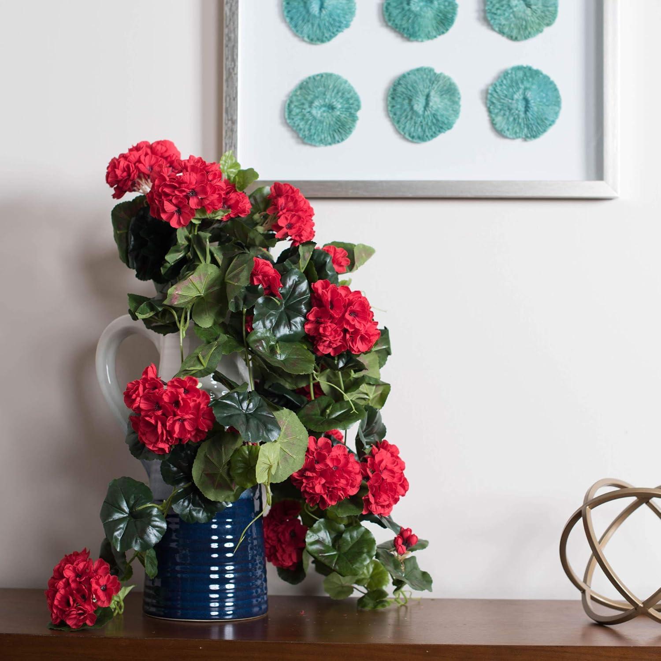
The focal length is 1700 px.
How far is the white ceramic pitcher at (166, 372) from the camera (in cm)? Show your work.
Edges: (244, 362), (153, 495)
Real span ~ 18.1 cm
Span in pixels = sqrt((244 - 153)**2 + (495 - 362)**2) = 161 px
Depth = focal length * real span / span in pixels = 1700 * 18.1 / 161 = 191.1 cm
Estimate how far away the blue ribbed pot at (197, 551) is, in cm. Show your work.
Edges: (247, 490), (247, 619)
Real span ~ 14.1 cm
Span in pixels = 619 - 490 = 129 px
Depth = focal length * real span / span in pixels = 1700 * 14.1 / 129 = 185.8 cm
